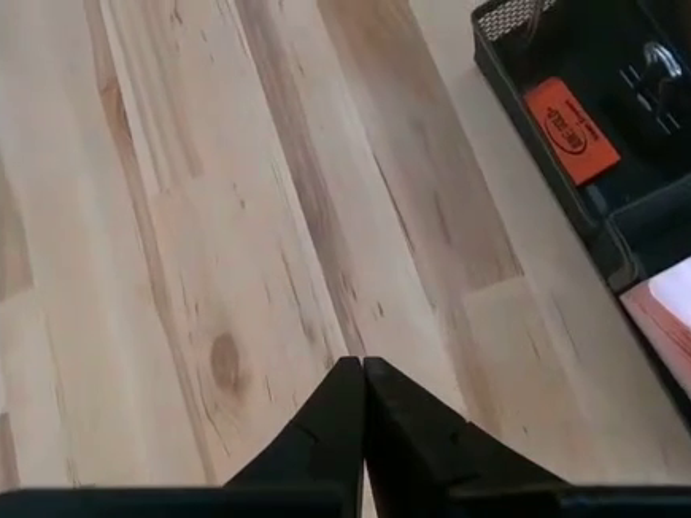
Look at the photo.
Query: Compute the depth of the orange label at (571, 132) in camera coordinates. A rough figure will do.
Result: Its depth is about 0.22m.
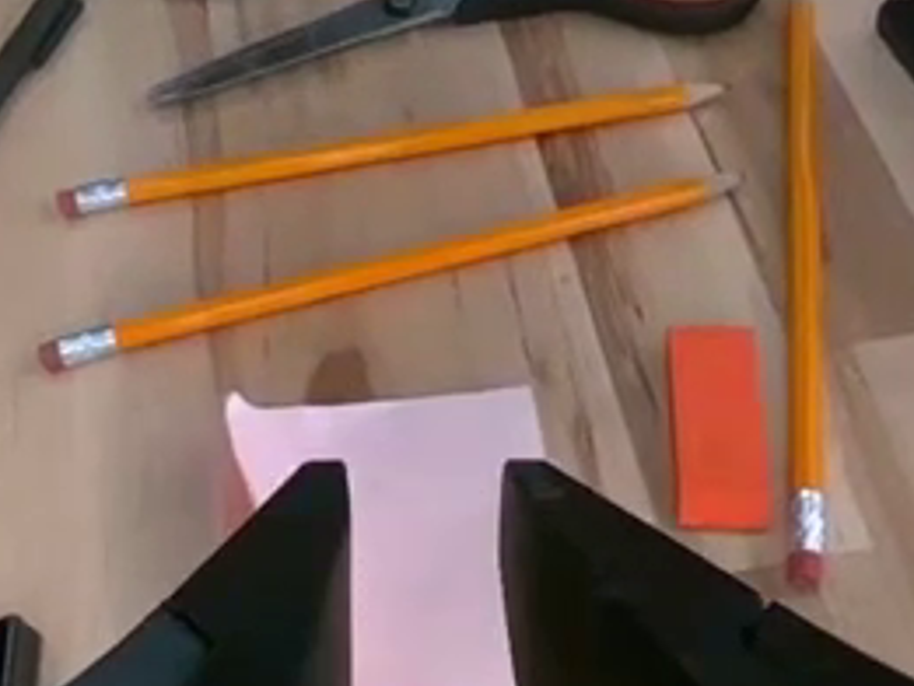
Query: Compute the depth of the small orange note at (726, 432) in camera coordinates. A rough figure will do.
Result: Its depth is about 0.26m.
